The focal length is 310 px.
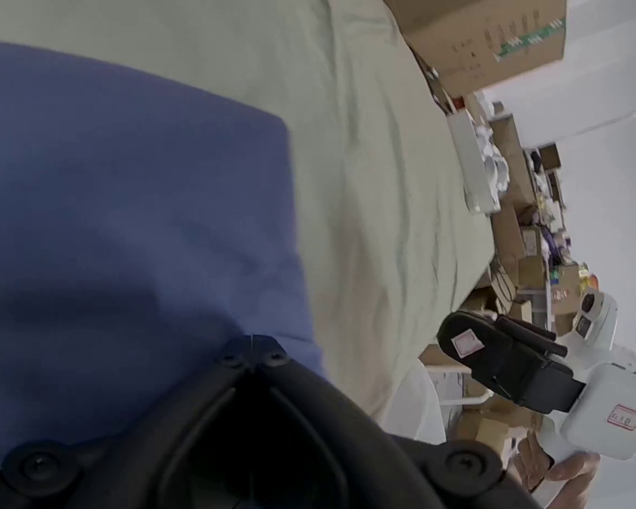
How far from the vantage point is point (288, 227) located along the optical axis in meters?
0.180

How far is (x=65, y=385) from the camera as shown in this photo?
0.251 feet

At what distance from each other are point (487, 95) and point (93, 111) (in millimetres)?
2799

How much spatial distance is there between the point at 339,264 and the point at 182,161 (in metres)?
0.130

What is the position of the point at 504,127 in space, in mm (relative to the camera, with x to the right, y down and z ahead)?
(1063, -637, 1451)

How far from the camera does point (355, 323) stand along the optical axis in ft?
0.755

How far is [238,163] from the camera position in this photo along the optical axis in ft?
0.498

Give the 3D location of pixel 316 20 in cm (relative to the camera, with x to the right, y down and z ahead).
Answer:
(1.0, -23.7, 26.0)

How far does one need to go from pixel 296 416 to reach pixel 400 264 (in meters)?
0.251

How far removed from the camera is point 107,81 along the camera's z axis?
0.319ft

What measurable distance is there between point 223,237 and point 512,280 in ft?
5.753

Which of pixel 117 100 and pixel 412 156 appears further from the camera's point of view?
pixel 412 156

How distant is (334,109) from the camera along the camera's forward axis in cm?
24.8

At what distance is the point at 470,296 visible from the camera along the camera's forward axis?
4.257ft

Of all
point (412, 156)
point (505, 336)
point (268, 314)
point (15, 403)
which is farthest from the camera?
point (412, 156)

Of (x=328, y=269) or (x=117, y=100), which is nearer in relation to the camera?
(x=117, y=100)

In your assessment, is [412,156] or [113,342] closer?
[113,342]

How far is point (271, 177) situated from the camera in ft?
0.567

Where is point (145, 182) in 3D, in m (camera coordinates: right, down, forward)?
(-0.069, -0.028, 0.109)

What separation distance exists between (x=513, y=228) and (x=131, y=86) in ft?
5.655

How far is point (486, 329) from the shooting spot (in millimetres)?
215

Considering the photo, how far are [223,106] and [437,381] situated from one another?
6.368ft

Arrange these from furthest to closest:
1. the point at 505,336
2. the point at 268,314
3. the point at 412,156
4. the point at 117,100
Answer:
1. the point at 412,156
2. the point at 505,336
3. the point at 268,314
4. the point at 117,100
